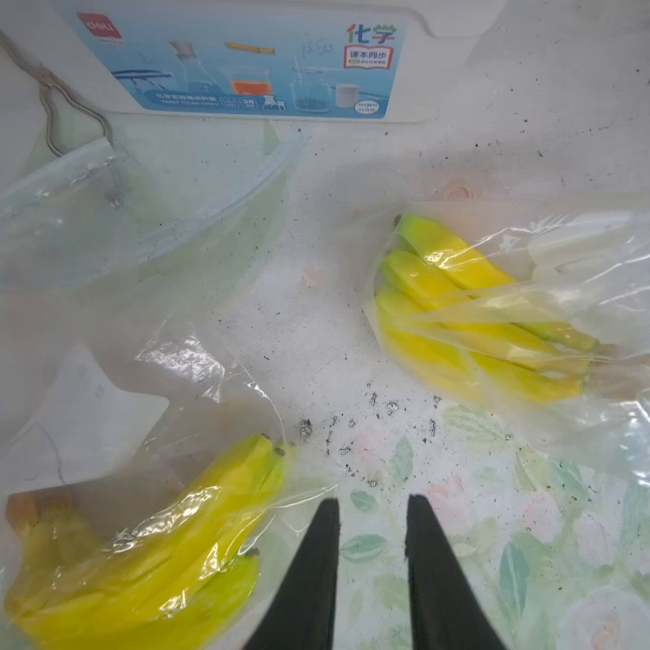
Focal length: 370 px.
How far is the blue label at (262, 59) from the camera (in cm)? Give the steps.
Real size: about 18.1 cm
Opposite edges: (95, 55), (398, 64)
Size in pixels = sqrt((398 - 95)^2 + (64 - 55)^2) = 303 px
Depth = focal length * real size / size in pixels = 370 * 18.1 / 303 = 22.1 cm
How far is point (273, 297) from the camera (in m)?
0.287
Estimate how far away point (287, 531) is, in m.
0.274
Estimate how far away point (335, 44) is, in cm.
21.1
